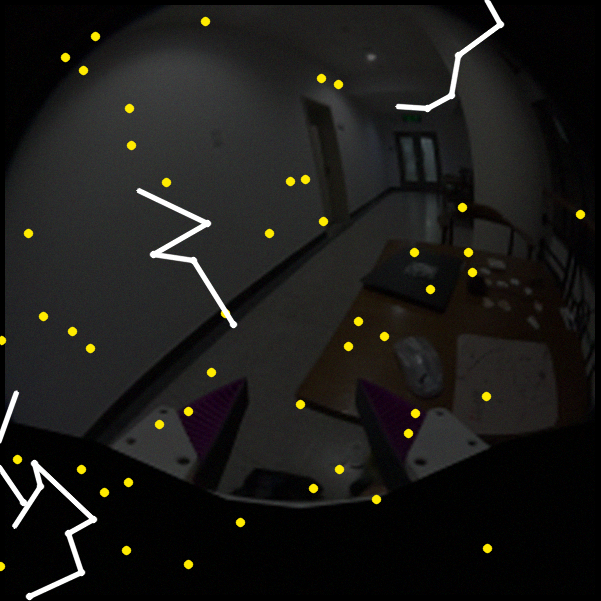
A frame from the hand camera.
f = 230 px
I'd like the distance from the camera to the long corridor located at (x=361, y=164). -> Approximately 4.08m.
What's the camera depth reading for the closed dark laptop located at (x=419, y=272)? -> Maybe 0.57m.
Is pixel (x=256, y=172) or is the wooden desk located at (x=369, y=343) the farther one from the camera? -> That's pixel (x=256, y=172).
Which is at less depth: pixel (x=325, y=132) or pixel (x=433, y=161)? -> Should be pixel (x=325, y=132).
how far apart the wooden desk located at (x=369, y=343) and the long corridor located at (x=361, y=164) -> Around 4.79m, point to point.
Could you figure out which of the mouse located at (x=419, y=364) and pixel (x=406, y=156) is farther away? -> Pixel (x=406, y=156), it's more distant.
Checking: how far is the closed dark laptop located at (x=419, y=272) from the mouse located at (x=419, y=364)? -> About 0.34m, straight-line.
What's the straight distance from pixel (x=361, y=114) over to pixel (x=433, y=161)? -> ~2.58m
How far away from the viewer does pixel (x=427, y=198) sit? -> Estimated at 5.05m.
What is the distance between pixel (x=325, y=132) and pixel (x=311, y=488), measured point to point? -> The distance is about 4.15m.
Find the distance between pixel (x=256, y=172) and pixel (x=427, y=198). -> Estimated: 5.17m.
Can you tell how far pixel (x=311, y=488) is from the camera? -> The camera is 0.62m from pixel (x=311, y=488).
